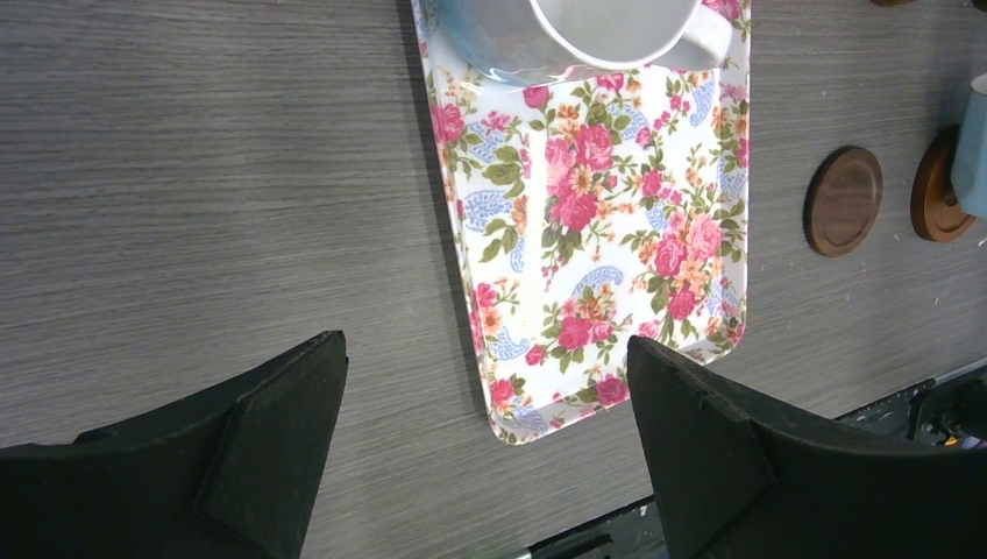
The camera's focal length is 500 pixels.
Question: Along the gripper's pointing direction, would the tray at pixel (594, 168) lie beyond a 0.08 metres advance?
Answer: Yes

Question: Should you shift left or right to be lined up with the coaster at pixel (844, 189)?
Answer: Right

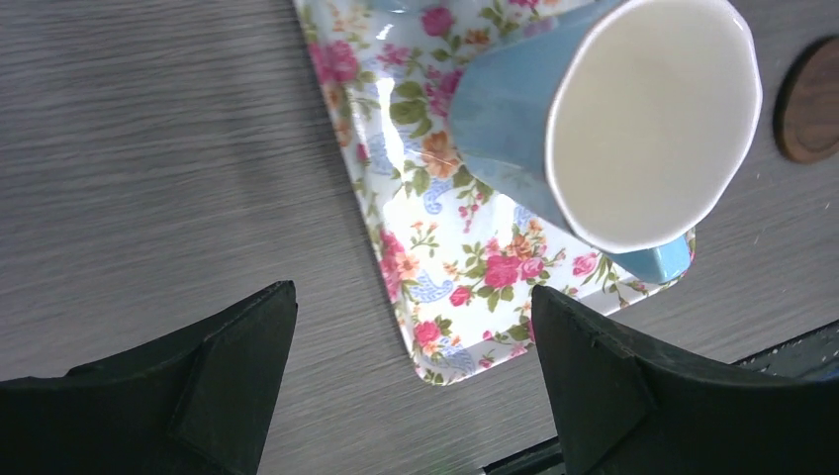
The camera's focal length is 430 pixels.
Question: Along the gripper's pointing direction, would the tray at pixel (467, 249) lie beyond a 0.05 metres advance?
Answer: Yes

Question: Should you shift left or right to be lined up with the light blue cup?
Answer: Right

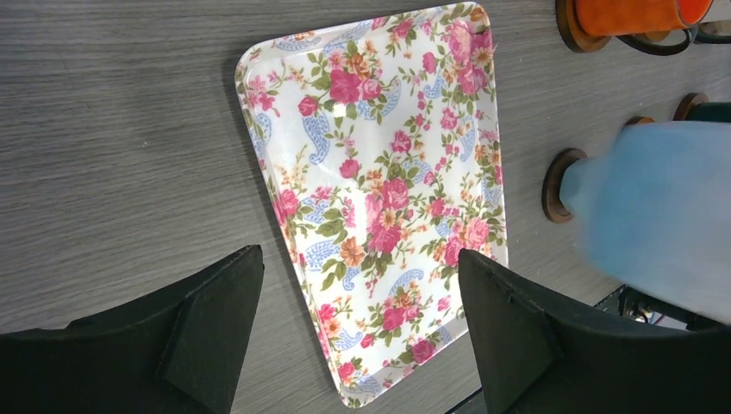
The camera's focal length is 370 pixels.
Question: Along the gripper's pointing direction, would the tray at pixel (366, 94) lie beyond a 0.1 metres advance?
Answer: Yes

Question: Should you shift left or right to be lined up with the round brown wooden coaster at pixel (557, 213)?
Answer: Right

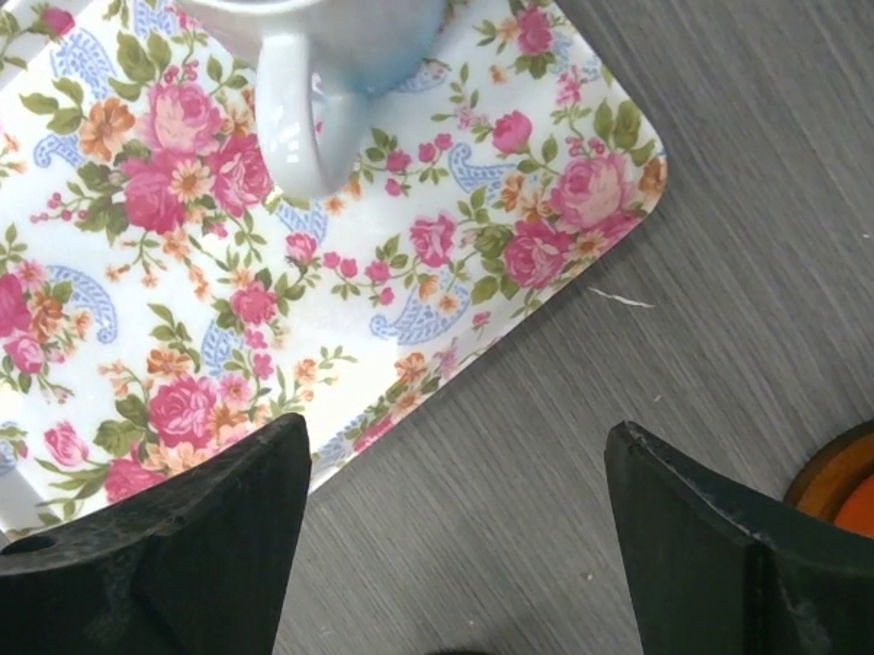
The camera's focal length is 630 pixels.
Question: Should you shift left or right to be lined up with the plain white ceramic mug?
Answer: Left

